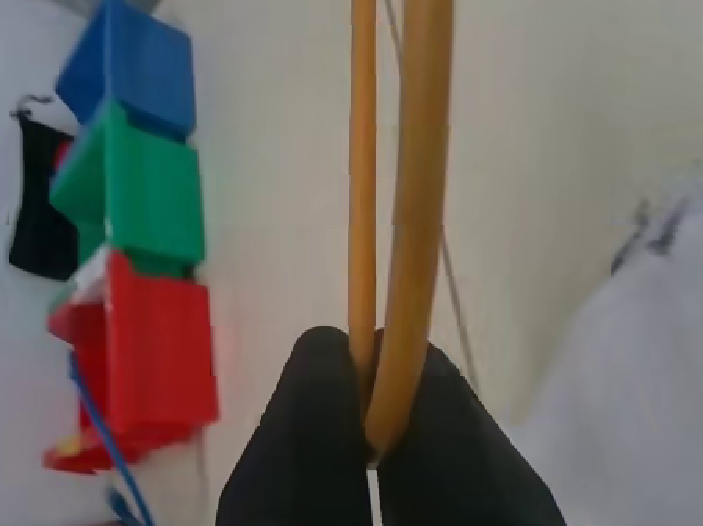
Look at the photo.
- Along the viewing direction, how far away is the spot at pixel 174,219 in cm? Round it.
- 45 centimetres
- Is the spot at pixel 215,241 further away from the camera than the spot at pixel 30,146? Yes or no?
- No
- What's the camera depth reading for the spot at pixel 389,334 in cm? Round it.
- 7 centimetres
